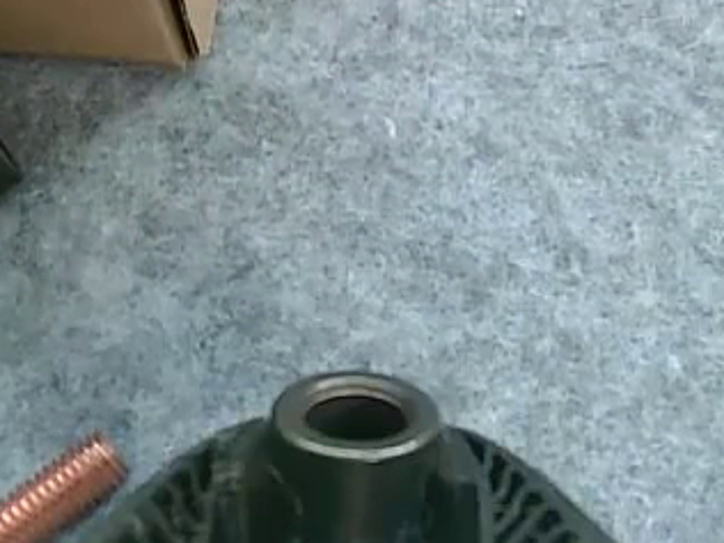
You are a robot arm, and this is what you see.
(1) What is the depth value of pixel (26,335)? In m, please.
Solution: 0.172
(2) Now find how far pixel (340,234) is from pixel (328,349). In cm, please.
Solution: 2.0
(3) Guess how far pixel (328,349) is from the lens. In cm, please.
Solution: 16.9
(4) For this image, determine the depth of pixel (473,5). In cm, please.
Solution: 19.0
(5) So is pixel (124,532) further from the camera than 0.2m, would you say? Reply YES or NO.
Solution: NO
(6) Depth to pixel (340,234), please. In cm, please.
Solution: 17.6
